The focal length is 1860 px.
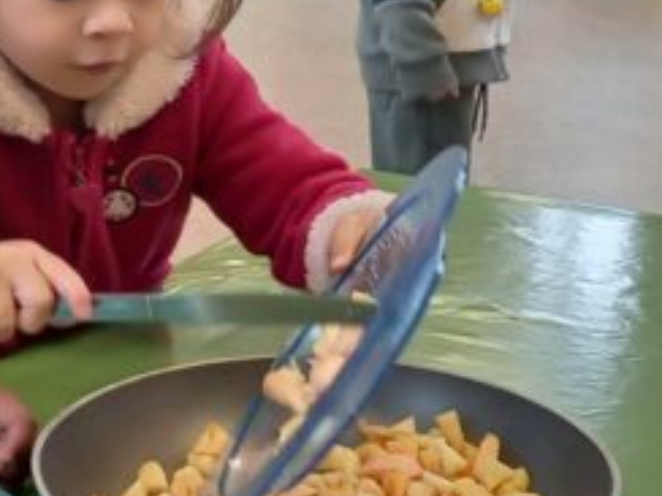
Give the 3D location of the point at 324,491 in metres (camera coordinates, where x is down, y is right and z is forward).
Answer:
(0.14, 0.00, 1.05)

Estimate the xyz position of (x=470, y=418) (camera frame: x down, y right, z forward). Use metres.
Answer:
(0.10, 0.09, 1.14)

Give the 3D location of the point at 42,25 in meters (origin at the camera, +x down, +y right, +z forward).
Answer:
(-0.16, -0.20, 1.29)

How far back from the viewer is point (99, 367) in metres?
1.28

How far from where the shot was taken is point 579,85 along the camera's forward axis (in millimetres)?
4881

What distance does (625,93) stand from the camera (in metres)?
4.82

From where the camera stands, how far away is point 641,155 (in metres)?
4.24

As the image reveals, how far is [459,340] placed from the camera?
1376mm

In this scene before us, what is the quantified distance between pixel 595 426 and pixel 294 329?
0.23 meters

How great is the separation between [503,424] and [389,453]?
3.2 inches

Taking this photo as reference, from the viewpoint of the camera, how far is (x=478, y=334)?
4.55 ft

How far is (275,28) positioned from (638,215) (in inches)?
150

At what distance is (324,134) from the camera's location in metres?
4.26

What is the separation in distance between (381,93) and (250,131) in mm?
1178

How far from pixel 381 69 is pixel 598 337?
4.24 ft

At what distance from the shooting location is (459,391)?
3.78 feet

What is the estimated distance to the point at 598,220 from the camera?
1.65m

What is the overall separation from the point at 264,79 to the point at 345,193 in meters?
3.33
